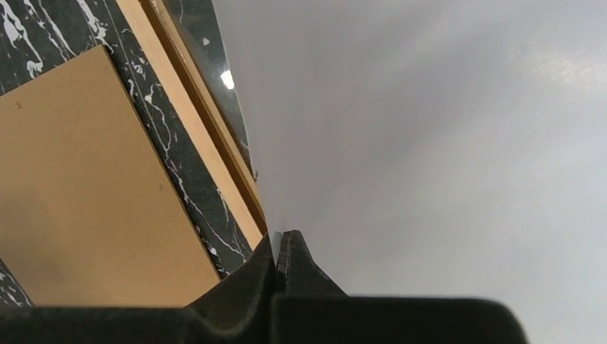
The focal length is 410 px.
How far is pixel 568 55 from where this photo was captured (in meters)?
0.186

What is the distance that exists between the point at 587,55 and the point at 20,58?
1.223 feet

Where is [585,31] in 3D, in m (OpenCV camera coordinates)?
(0.123, -0.061, 0.179)

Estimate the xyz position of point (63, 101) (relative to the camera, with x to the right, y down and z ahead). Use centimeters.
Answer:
(-18.5, -5.4, 31.4)

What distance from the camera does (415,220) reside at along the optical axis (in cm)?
24.6

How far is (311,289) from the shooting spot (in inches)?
3.44

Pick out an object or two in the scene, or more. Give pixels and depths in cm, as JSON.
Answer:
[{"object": "sheet", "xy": [487, 122], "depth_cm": 21.1}]

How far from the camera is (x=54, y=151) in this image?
1.132ft

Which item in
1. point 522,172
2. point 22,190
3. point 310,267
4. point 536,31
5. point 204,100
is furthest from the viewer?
point 22,190

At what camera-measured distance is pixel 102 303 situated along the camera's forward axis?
42.3 centimetres

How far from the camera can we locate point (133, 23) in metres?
0.240

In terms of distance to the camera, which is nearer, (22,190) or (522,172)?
(522,172)

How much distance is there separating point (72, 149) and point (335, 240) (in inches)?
9.10

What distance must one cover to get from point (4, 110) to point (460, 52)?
36.4 cm

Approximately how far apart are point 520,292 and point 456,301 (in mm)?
248

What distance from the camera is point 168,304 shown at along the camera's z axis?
1.238 ft

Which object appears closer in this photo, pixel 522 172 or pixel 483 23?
pixel 483 23

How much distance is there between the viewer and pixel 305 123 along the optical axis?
242 mm
